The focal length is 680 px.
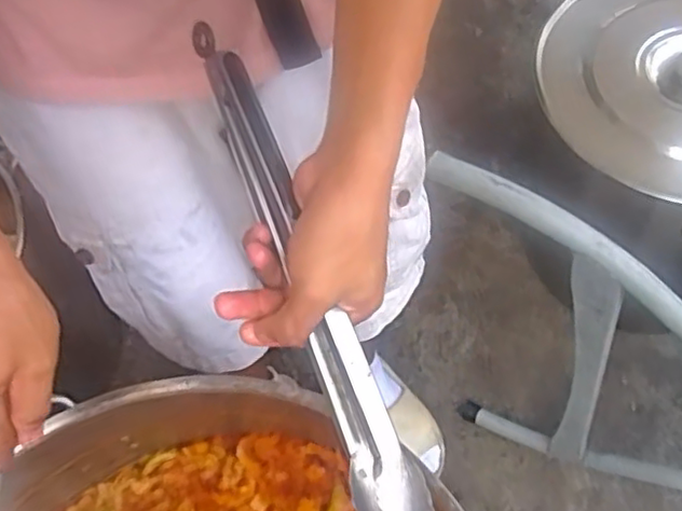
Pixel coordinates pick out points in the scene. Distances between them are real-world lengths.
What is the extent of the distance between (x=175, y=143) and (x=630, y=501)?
904 mm

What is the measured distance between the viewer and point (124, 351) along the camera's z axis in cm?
129.1

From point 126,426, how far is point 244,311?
0.877 ft

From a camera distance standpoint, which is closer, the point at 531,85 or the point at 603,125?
the point at 603,125

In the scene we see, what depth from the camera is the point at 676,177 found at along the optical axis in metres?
0.85

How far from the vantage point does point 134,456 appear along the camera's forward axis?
689mm

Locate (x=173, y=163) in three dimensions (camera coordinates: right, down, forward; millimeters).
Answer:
(-146, -82, 632)

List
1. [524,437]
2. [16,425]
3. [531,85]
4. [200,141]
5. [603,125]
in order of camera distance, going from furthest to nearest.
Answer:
[531,85] → [524,437] → [603,125] → [200,141] → [16,425]

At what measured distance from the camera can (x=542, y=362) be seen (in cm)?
115.4

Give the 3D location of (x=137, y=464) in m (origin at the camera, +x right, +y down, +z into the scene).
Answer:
(-0.192, 0.202, 0.689)

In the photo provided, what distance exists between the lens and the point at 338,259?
38.7cm

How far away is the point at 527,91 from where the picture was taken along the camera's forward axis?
145.8 centimetres

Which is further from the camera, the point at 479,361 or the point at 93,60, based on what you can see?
the point at 479,361

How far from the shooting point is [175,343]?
80.9cm

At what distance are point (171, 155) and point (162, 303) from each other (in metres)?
0.17

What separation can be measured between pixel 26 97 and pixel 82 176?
0.08 m

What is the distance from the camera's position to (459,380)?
1.19 meters

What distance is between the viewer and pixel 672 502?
104.2 cm

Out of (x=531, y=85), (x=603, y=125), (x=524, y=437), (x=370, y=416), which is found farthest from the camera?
(x=531, y=85)

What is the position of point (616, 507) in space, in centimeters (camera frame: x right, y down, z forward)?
(44.7, 40.9, 105.5)

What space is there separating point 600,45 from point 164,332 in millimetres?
691

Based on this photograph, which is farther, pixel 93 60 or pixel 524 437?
pixel 524 437

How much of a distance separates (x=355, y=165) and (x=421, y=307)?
0.91 meters
